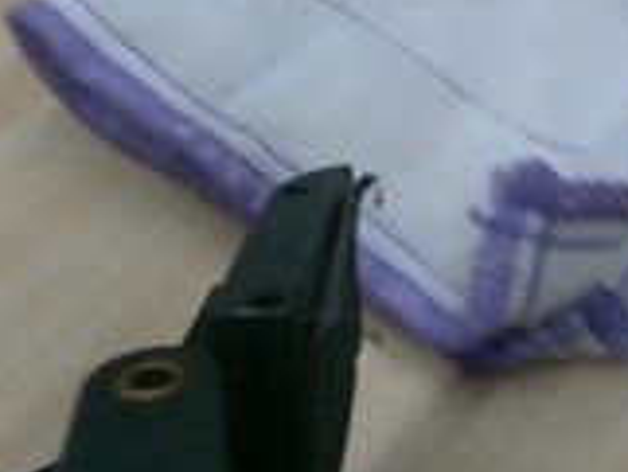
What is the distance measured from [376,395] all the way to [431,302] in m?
0.017

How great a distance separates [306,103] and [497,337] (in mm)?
54

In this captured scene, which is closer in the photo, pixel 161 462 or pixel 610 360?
pixel 161 462

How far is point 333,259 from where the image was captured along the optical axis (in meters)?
0.084

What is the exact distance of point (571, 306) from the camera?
0.447 ft

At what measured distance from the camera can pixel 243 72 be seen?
0.513 ft

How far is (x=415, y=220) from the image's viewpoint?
146 millimetres

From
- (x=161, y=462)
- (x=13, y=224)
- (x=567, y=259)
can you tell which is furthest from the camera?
(x=13, y=224)

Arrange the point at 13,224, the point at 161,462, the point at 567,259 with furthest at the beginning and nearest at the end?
the point at 13,224
the point at 567,259
the point at 161,462

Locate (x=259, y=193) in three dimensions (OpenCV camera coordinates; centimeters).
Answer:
(-0.9, -0.7, 14.7)

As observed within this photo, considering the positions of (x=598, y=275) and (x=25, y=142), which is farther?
(x=25, y=142)

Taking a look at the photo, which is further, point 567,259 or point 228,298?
point 567,259

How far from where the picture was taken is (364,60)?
0.161 metres

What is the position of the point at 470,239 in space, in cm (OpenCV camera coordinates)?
(2.7, 0.1, 14.3)

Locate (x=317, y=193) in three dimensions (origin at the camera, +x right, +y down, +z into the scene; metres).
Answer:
(0.001, -0.005, 0.094)

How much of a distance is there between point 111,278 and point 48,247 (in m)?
0.014

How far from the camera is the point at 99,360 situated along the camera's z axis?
0.148 m

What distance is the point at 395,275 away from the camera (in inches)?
5.66

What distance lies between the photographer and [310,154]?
15.0 centimetres

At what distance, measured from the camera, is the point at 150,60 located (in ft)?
0.507

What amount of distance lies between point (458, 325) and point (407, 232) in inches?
0.73

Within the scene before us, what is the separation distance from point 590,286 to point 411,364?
0.032 meters

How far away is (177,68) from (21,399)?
0.061 meters
